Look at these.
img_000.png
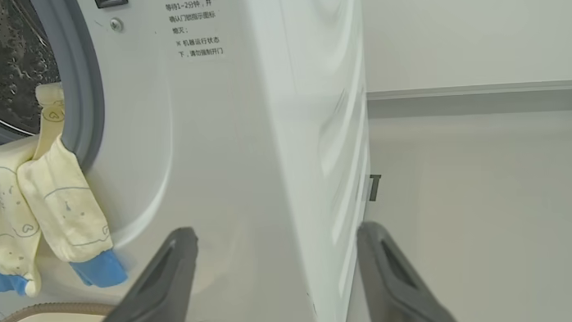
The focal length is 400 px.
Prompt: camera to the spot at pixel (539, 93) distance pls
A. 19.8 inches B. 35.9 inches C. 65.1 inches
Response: B

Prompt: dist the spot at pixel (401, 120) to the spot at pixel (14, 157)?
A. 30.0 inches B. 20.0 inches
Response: A

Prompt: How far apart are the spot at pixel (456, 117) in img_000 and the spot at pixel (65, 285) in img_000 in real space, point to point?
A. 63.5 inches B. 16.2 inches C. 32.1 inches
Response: C

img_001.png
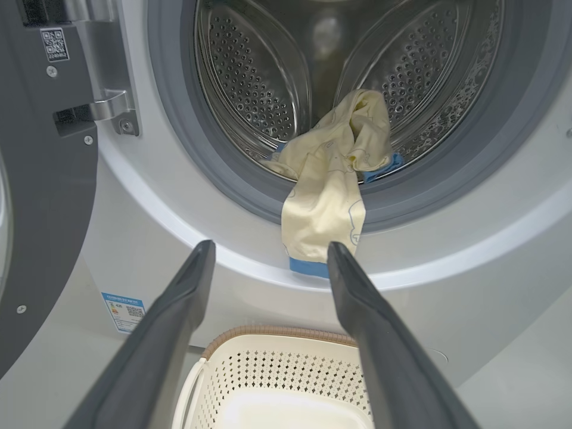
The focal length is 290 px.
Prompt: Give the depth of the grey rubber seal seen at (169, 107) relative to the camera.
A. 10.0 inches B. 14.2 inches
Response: A

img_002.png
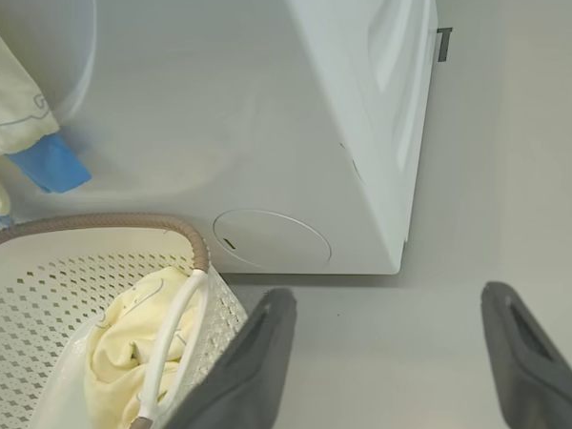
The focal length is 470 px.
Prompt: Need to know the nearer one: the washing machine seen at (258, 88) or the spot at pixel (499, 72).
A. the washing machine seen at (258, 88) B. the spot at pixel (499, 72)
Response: A

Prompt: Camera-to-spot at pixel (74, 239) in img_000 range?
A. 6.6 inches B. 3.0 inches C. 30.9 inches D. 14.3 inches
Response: D

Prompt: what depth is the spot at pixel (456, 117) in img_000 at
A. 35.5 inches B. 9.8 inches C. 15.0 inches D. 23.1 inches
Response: A

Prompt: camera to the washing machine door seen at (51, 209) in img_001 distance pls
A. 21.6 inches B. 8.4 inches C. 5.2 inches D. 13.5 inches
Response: B

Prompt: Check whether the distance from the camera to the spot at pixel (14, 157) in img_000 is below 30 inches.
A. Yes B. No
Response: A

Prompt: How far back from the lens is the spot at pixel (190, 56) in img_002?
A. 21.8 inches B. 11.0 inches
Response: B

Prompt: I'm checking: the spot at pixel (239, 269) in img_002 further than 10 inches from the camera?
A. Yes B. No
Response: A

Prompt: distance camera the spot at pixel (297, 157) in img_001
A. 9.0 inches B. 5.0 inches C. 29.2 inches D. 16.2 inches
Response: D

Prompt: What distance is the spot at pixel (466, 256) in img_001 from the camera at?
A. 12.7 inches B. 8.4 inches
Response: A

